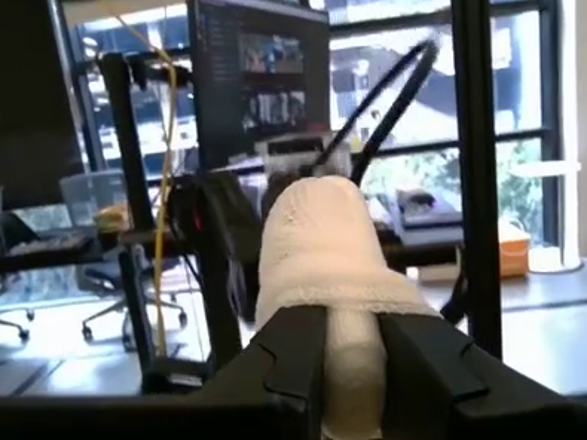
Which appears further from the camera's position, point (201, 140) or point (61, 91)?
point (61, 91)

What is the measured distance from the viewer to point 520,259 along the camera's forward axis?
3054mm

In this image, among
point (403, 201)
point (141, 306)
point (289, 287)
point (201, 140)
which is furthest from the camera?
point (141, 306)

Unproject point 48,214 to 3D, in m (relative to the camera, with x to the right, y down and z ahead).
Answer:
(-1.655, -0.035, 3.216)

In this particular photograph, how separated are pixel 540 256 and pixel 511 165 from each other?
0.640 metres

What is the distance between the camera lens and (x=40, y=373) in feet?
8.677

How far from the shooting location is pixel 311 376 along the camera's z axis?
6.3cm

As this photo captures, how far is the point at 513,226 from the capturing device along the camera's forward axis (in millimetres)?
3333

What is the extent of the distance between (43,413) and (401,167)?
11.177 ft

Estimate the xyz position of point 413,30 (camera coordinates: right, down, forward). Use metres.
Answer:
(0.782, -1.231, 3.127)

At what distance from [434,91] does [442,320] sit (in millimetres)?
3396

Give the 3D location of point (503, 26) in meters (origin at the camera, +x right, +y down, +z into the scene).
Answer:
(1.353, -1.253, 3.102)

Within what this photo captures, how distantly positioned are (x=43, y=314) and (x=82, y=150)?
119.2 centimetres

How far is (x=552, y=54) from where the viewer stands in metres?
3.007

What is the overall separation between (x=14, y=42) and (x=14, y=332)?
6.304 feet

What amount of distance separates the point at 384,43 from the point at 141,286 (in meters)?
2.165

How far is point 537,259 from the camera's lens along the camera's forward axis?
10.545ft

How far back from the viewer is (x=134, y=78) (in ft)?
3.460

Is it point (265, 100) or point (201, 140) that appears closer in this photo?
point (201, 140)

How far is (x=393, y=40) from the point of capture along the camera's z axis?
3154 mm

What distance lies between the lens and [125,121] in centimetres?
103.1

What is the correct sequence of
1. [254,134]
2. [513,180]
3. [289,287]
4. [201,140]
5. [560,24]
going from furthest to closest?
[513,180], [560,24], [254,134], [201,140], [289,287]
